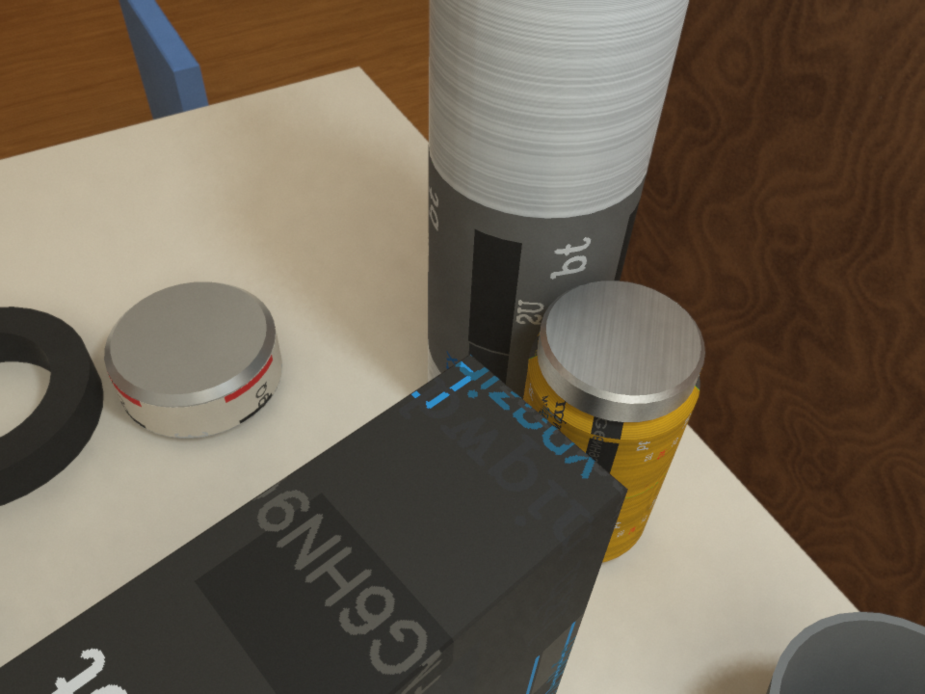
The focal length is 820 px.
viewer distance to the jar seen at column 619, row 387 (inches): 11
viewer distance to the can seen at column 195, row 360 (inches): 16
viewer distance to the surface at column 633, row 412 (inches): 11
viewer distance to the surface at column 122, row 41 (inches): 86
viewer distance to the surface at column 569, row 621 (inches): 10
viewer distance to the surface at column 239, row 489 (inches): 16
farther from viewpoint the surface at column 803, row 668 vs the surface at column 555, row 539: surface at column 803, row 668
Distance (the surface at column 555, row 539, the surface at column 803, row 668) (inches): 6
